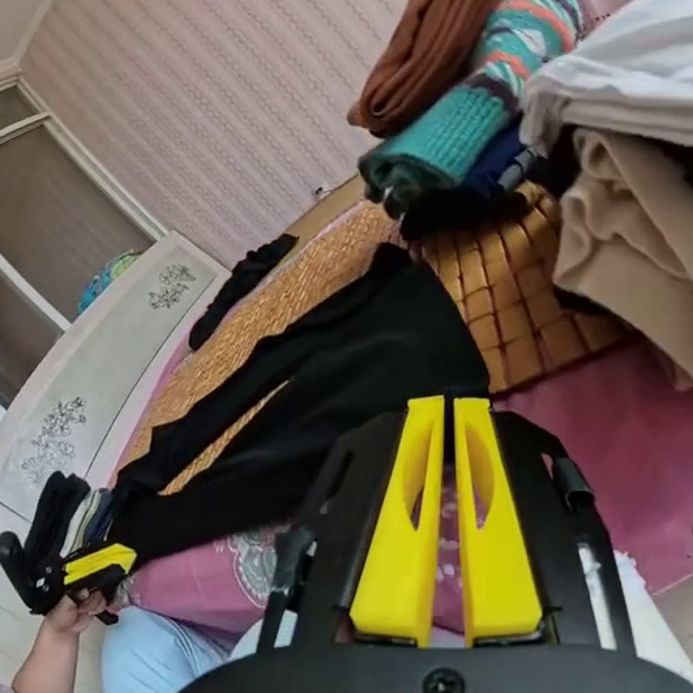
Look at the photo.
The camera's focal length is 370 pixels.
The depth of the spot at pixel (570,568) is 50 mm.
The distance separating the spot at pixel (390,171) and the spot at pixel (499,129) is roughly 117 mm.
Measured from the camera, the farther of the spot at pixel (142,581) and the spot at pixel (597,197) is the spot at pixel (142,581).
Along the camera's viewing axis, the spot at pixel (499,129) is 296 mm out.
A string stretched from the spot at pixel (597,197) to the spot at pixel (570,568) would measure 146 mm.
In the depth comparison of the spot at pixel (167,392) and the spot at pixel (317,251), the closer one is the spot at pixel (317,251).
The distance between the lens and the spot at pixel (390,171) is 364 mm.
